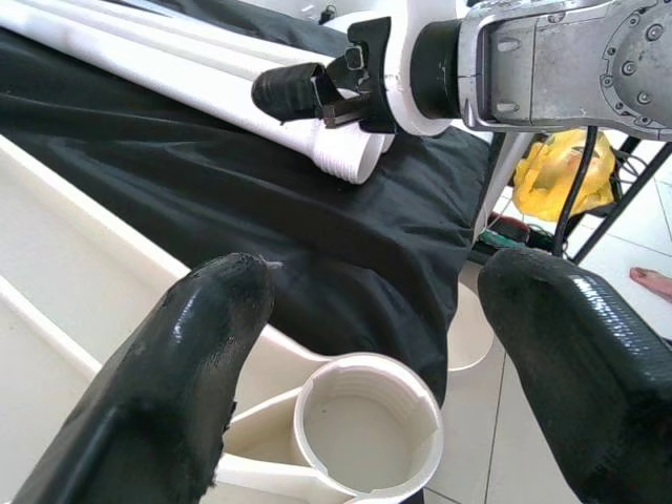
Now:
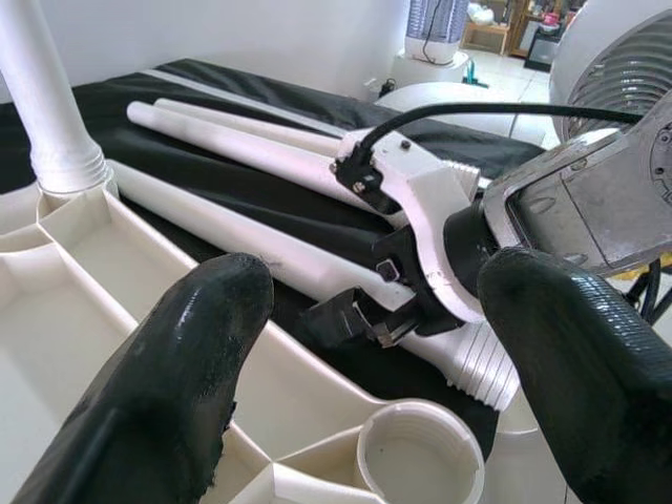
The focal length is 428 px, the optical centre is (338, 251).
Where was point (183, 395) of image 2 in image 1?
on the gripper
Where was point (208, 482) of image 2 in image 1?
on the gripper
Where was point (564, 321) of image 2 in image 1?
on the gripper
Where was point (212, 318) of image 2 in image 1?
on the gripper
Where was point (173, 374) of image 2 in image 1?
on the gripper
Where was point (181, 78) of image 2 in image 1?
out of view
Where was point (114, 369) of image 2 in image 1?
on the gripper
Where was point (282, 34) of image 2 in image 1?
out of view
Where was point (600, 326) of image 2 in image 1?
on the gripper
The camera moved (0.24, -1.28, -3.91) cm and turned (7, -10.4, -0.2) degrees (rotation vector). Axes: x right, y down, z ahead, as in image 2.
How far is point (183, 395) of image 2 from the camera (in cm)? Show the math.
Same point in image 1: it moves with the camera, so can't triangulate
Depth by eye ≈ 6.0 cm
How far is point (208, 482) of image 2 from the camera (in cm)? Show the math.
Same point in image 1: it moves with the camera, so can't triangulate
Depth by eye ≈ 7.2 cm
